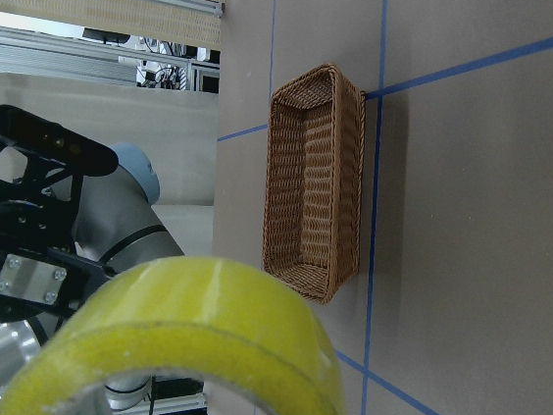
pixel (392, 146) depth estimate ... 60.5 centimeters
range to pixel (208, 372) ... 11.2 centimeters
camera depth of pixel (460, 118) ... 49.8 centimeters
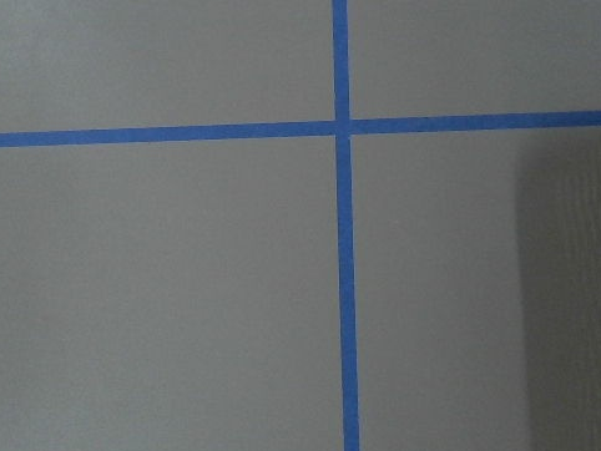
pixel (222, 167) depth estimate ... 39.3 centimeters
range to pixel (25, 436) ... 39.2 centimeters
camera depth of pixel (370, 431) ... 38.3 centimeters
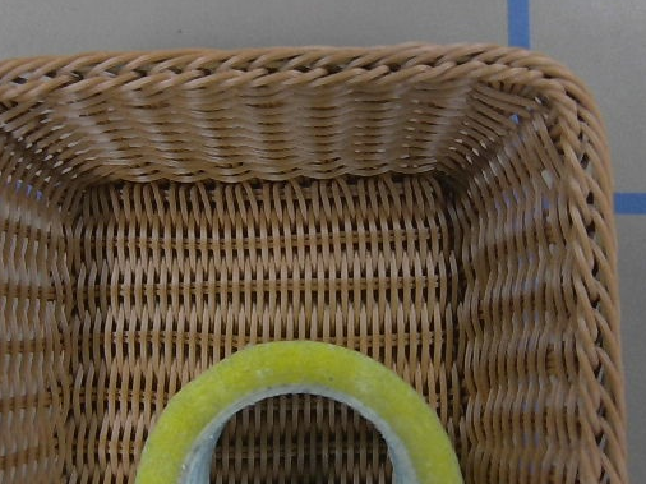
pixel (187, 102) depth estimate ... 22.6 centimeters
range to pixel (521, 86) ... 22.1 centimeters
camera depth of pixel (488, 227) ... 25.9 centimeters
